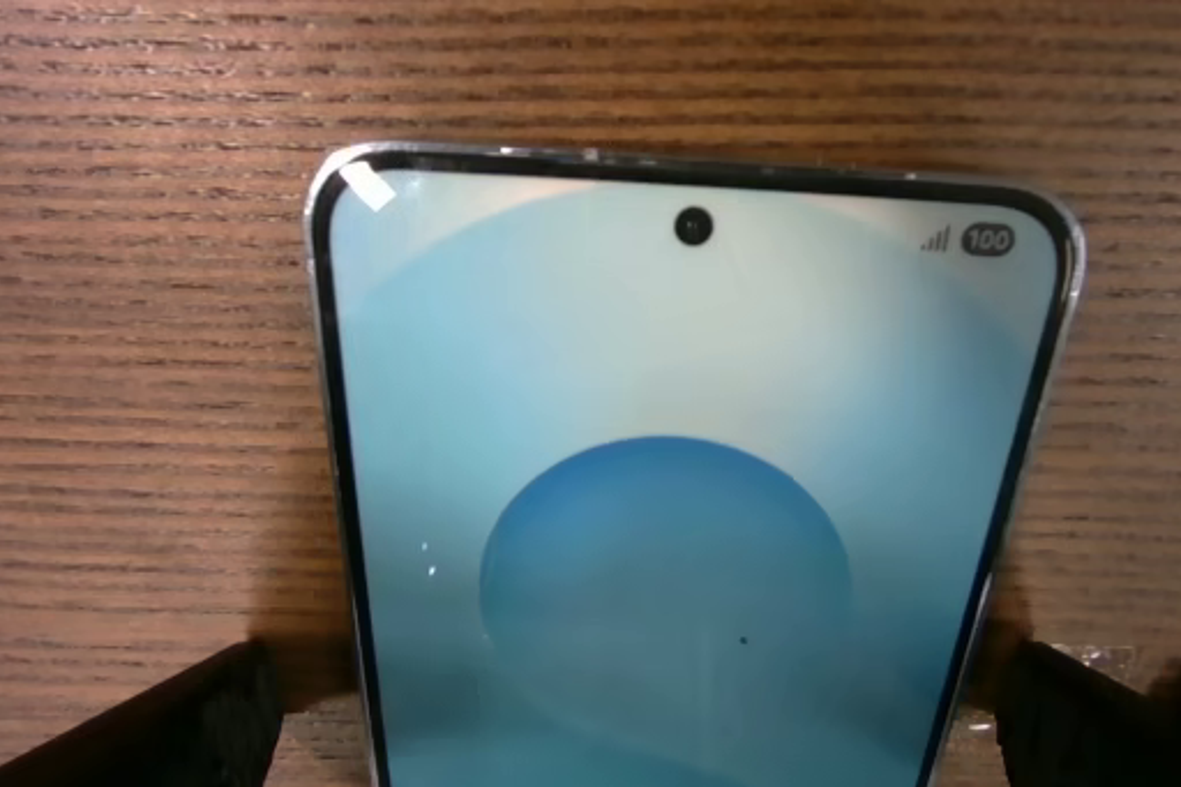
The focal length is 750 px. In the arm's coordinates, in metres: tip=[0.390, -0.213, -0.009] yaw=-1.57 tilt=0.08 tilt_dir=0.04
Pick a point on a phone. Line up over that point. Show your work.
Phone: pixel (688, 365)
Spot straight below the gripper: (639, 682)
Offset right in the image: about 0.004 m
Offset up in the image: about 0.044 m
Image right, in the arm's axes = (cos(yaw), sin(yaw)) = (cos(-1.57), sin(-1.57)) = (0.001, -1.000)
Image up, in the arm's axes = (-sin(yaw), cos(yaw)) = (1.000, 0.001)
Move = offset right * image right + offset up * image up = 0.004 * (0.001, -1.000) + 0.044 * (1.000, 0.001) = (0.044, -0.004) m
Goal = tip + move = (0.390, -0.213) + (0.044, -0.004) = (0.434, -0.217) m
Distance to move = sqrt(0.044^2 + (-0.004)^2) = 0.044 m
Lined up before moving (within 0.02 m)? 0.044 >= 0.02, so no
